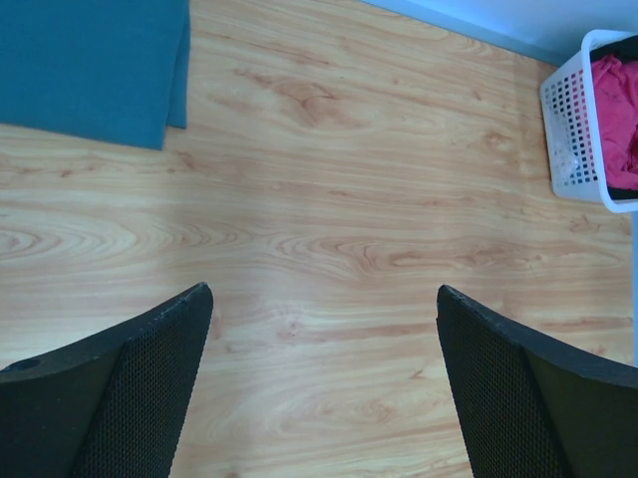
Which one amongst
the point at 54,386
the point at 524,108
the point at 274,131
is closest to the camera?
the point at 54,386

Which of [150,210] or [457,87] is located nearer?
[150,210]

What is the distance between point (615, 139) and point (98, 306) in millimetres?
734

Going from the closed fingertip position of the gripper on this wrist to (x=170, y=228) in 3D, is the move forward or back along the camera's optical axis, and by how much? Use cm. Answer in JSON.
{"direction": "forward", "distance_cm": 26.1}

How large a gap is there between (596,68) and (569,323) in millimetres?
410

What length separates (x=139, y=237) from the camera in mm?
397

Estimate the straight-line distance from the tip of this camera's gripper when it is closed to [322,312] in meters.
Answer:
0.334

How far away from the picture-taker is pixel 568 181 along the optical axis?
2.003 ft

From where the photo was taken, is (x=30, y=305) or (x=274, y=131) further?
(x=274, y=131)

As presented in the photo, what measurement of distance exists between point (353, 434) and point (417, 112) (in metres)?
0.440

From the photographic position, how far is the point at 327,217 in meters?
0.484

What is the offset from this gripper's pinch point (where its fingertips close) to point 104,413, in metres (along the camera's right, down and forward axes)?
(-0.044, 0.014, -0.072)

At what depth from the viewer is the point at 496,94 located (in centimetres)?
60.9

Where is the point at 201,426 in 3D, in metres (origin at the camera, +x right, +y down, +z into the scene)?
(-0.133, 0.199, 0.415)

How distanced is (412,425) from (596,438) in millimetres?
515

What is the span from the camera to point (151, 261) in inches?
15.78

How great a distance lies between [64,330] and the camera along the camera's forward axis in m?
0.368

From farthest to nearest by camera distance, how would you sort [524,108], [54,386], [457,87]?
[524,108], [457,87], [54,386]

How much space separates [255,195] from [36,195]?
21.1 cm

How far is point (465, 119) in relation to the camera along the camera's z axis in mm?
581

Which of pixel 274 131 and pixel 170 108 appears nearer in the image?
pixel 170 108

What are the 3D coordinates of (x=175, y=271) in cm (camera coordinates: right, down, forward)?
(-15.9, 3.1, 41.1)

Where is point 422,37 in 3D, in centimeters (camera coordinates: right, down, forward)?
(13.8, -29.4, 55.4)

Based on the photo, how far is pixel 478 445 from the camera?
10.8 cm

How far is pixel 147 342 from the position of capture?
0.312ft

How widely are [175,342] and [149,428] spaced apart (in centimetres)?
2.4

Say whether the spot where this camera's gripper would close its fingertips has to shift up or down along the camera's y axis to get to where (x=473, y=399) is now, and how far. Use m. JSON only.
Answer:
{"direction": "down", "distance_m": 0.025}
